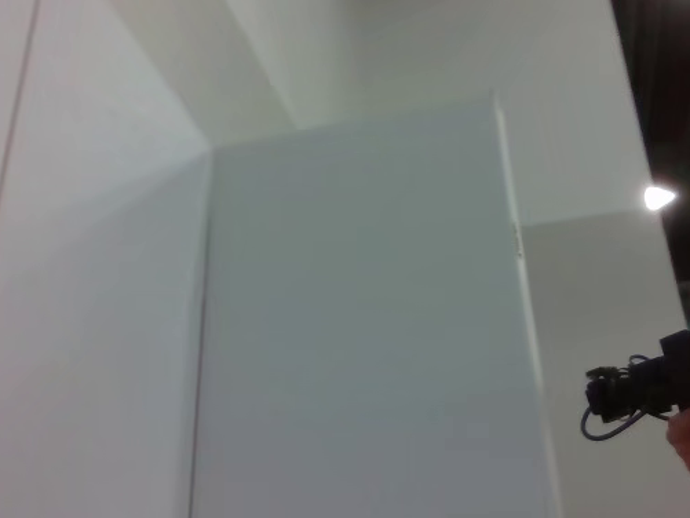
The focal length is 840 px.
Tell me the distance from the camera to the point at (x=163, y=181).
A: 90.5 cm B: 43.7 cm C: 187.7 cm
A
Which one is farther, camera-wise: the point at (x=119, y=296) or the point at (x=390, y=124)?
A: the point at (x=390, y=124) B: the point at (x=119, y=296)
A
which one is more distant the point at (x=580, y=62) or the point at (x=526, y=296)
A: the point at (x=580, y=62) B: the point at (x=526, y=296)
A
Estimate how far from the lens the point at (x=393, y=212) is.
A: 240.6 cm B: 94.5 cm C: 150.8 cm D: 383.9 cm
B
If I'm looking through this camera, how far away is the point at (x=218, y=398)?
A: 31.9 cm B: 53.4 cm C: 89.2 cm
C
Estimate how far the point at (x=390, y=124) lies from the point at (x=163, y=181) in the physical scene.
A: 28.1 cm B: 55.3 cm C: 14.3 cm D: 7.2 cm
A
